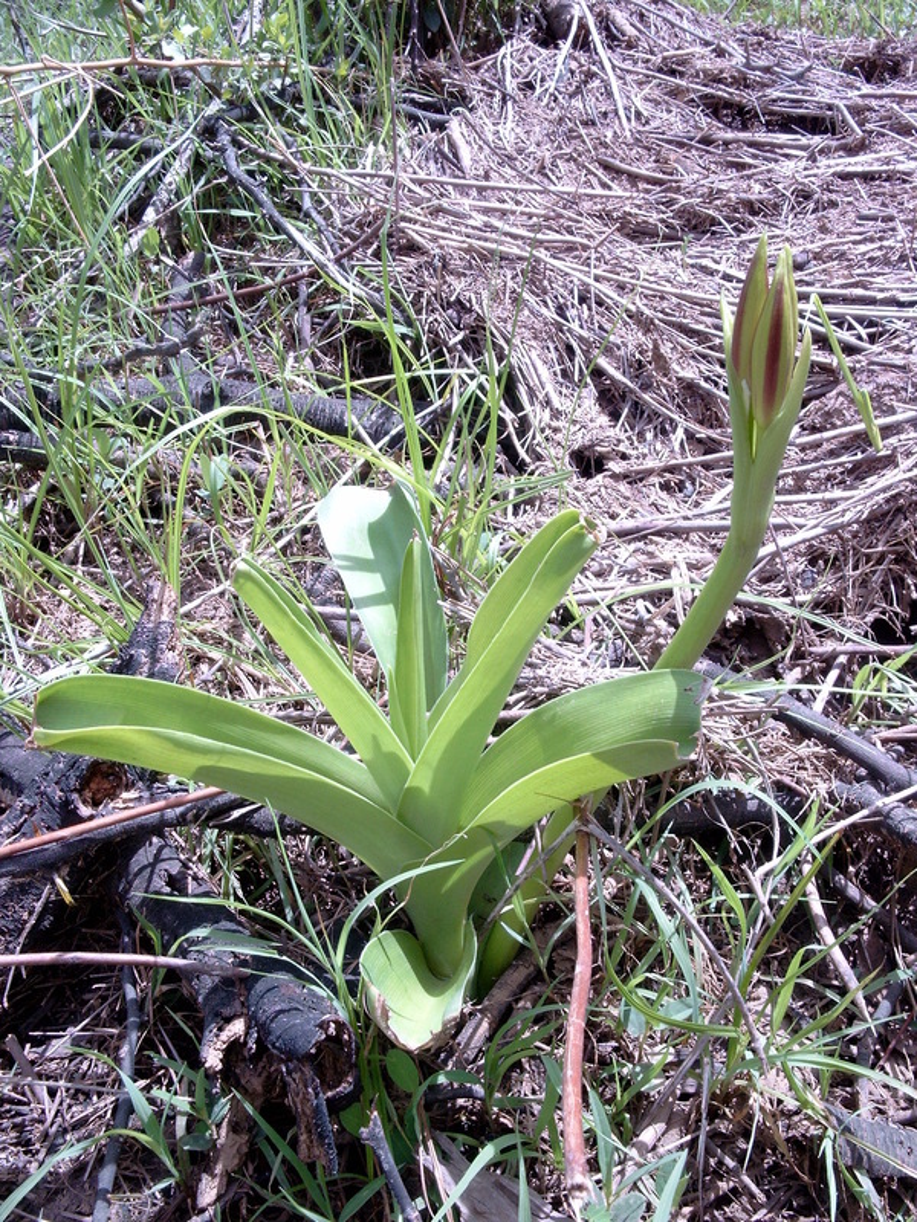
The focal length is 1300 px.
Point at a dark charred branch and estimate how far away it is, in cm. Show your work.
Position in the image: (254, 1005)
Opposite edges: (138, 846), (333, 1167)
Span in pixels = sqrt((333 - 138)^2 + (1167 - 846)^2) = 376 px
Physical span: about 21.3 cm
Depth = focal length * physical span / span in pixels = 1300 * 21.3 / 376 = 73.6 cm
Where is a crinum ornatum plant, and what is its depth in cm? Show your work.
Position in the image: (450, 711)
Opposite edges: (291, 814), (810, 344)
Span in pixels = sqrt((810 - 291)^2 + (814 - 344)^2) = 700 px
Physical span: about 39.5 cm
Depth = focal length * physical span / span in pixels = 1300 * 39.5 / 700 = 73.4 cm
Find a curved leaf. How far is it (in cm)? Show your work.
Position in the image: (489, 674)
Opposite edges: (416, 830), (572, 512)
Span in pixels = sqrt((572 - 416)^2 + (830 - 512)^2) = 354 px
Physical span: about 19.9 cm
Depth = focal length * physical span / span in pixels = 1300 * 19.9 / 354 = 73.1 cm
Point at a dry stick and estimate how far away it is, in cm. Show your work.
Position in the image: (578, 1027)
Opposite edges: (575, 1213), (581, 798)
Span in pixels = sqrt((581 - 575)^2 + (1213 - 798)^2) = 415 px
Physical span: about 19.6 cm
Depth = focal length * physical span / span in pixels = 1300 * 19.6 / 415 = 61.4 cm
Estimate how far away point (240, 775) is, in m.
0.70
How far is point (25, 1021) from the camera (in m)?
0.83
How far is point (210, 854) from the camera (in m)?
0.86
